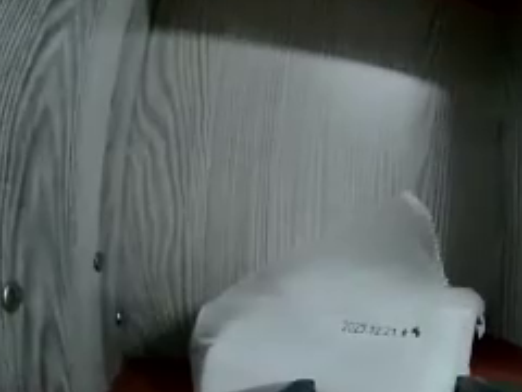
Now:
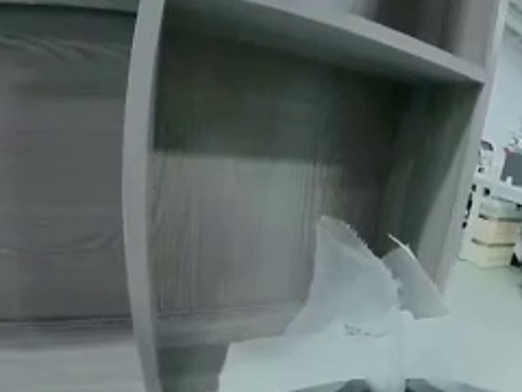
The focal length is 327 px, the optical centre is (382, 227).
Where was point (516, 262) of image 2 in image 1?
out of view
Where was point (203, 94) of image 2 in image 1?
out of view
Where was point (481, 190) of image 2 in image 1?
out of view
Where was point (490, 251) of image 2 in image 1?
out of view
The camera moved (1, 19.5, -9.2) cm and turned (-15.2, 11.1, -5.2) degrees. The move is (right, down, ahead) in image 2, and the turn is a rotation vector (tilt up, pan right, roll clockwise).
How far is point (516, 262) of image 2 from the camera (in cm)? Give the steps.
Same point in image 1: out of view, so can't triangulate
Estimated depth ≈ 297.4 cm
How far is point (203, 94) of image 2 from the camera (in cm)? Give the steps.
Same point in image 1: out of view, so can't triangulate
Estimated depth ≈ 25.6 cm
